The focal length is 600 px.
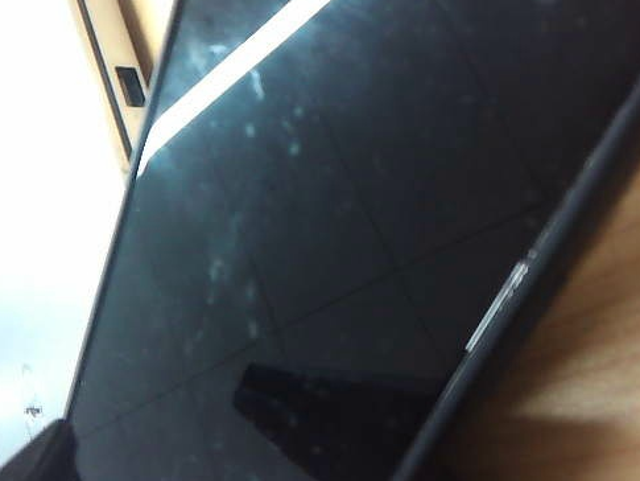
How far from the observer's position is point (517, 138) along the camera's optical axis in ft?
0.24

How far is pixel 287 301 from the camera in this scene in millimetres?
98

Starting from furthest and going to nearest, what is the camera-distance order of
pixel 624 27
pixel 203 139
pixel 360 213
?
1. pixel 203 139
2. pixel 360 213
3. pixel 624 27

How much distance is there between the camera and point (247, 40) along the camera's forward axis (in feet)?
0.32

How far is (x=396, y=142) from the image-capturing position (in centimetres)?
8.1

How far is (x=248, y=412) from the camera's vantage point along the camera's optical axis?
0.351 ft

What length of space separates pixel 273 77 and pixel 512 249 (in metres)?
0.04

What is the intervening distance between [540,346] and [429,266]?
19 millimetres

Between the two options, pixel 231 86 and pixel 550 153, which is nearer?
pixel 550 153

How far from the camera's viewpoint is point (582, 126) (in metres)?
0.07

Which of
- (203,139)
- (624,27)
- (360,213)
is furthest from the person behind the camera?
(203,139)

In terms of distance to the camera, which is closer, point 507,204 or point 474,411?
point 507,204

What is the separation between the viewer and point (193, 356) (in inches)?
4.57

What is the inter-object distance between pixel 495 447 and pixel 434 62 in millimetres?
57

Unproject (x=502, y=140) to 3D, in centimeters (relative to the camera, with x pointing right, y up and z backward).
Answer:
(2.2, 1.2, -7.3)

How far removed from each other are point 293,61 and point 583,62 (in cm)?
4.1

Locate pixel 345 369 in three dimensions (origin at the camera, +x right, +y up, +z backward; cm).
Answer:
(0.4, -1.9, -9.2)

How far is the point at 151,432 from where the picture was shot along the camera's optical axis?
0.13 meters

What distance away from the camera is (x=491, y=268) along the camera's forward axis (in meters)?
0.08

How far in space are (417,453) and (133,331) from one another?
69 mm

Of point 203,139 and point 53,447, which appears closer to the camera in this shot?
point 53,447

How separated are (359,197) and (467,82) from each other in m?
0.02

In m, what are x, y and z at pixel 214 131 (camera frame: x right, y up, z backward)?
(-0.019, 0.019, -0.104)
